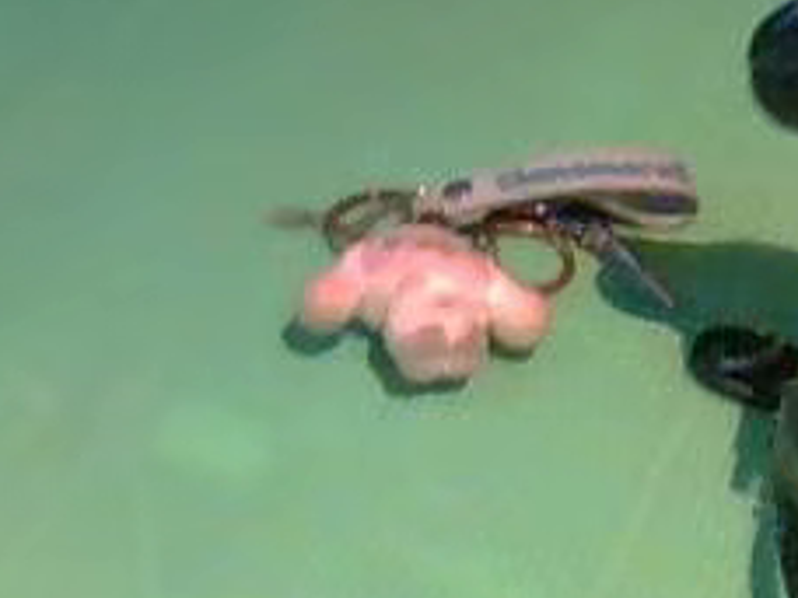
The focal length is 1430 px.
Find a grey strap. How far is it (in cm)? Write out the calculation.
Position in the image: (586, 183)
Edges: (428, 187), (694, 187)
Apparent size = 694 - 428 = 266 px
Actual size ≈ 6.1 cm
Distance = focal length × actual size / apparent size = 1430 × 6.1 / 266 = 32.8 cm
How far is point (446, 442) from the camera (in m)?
0.30
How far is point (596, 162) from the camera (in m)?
0.34
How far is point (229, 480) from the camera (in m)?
0.29
